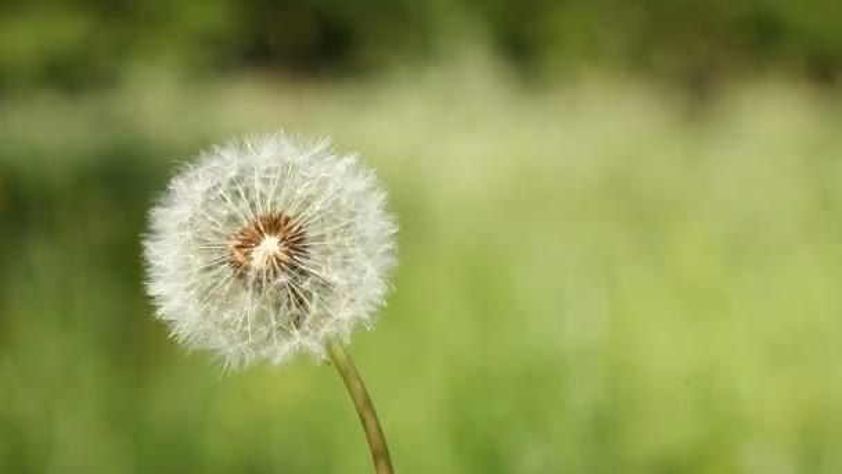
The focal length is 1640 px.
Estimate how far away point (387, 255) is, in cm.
29.4
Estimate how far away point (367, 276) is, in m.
0.291
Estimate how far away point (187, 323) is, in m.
0.293
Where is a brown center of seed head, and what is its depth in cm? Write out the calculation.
Position in the image: (267, 247)
Edge pixels: (231, 264), (303, 232)
Span in the image = √((303 − 231)² + (264 − 232)²) = 79 px
Physical span ≈ 1.4 cm
Depth = focal length × physical span ÷ span in the image = 1640 × 1.4 ÷ 79 = 29.1 cm
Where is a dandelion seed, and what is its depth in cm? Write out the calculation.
Position in the image: (269, 251)
Edge pixels: (150, 284), (388, 215)
Span in the image = √((388 − 150)² + (284 − 215)²) = 248 px
Physical span ≈ 4.5 cm
Depth = focal length × physical span ÷ span in the image = 1640 × 4.5 ÷ 248 = 29.8 cm
